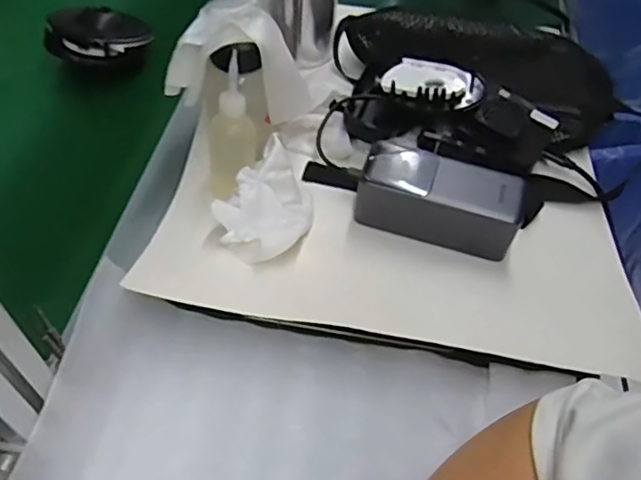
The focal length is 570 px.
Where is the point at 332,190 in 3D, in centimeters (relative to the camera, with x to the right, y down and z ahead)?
(1.1, -4.0, 51.6)

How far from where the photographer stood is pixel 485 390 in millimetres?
382

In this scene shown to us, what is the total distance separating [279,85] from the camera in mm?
489

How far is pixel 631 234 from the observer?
901mm

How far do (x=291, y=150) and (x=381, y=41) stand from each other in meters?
0.15

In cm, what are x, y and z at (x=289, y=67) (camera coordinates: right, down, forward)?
(-2.5, -13.6, 49.5)

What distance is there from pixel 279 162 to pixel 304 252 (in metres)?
0.08

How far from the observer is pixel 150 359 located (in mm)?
363

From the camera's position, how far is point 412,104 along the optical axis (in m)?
0.54

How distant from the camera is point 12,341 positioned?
0.952 feet

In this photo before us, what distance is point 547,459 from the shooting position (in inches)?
10.59

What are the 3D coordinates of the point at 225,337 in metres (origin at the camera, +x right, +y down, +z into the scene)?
(-0.064, 0.067, 0.379)

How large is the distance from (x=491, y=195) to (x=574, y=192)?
12.5 cm

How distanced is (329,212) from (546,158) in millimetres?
218

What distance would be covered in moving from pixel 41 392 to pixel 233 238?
0.17 m

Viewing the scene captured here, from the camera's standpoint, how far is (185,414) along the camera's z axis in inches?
13.78

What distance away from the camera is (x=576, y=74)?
0.62 meters

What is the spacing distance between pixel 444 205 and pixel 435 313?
94mm
